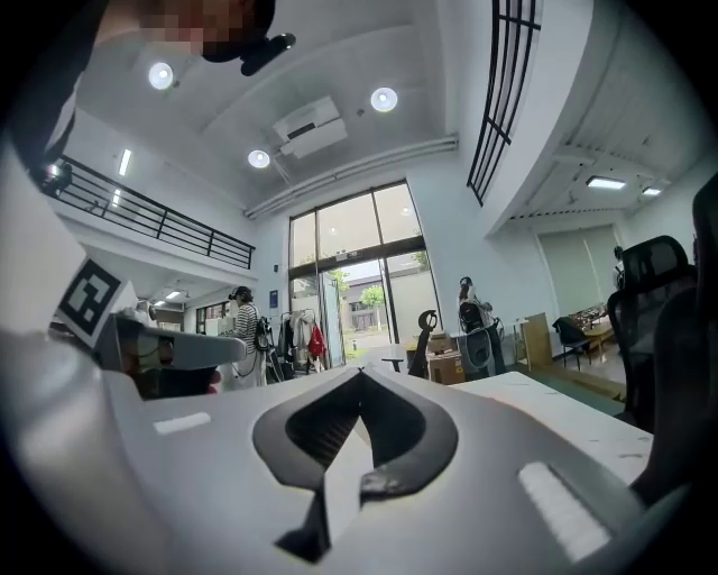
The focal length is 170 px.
Input: How far apart are pixel x=374, y=136 and pixel x=481, y=265 in real space, point to point in m? Round it.
Output: 3.8
Input: How far away from the viewer does pixel x=318, y=202 sit in m? Round it.
Output: 4.2
Input: For pixel x=358, y=349 and pixel x=481, y=265, how much farther from the camera is the first in m? Round it.
Output: 1.1
Input: I want to know how far pixel x=458, y=330 is from the camera. In m, please. Round it.
Output: 2.6
Input: Measure pixel x=248, y=277 to pixel x=458, y=330, straight line. In m, please. Round it.
Output: 4.8
